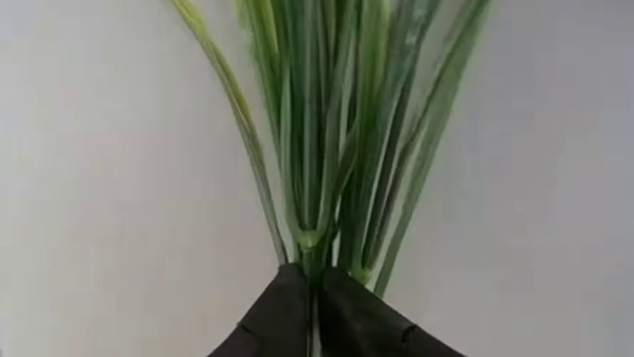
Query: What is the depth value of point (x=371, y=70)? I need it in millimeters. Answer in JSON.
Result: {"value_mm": 116}
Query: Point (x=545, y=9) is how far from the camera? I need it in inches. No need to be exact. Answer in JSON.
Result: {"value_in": 5}
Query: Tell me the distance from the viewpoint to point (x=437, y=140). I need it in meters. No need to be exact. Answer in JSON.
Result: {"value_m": 0.13}
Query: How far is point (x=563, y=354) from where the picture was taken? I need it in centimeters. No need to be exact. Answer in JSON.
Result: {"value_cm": 13}
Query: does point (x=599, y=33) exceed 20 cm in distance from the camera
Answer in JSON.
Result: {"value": false}
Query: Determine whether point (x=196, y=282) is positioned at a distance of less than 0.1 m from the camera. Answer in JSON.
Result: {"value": false}
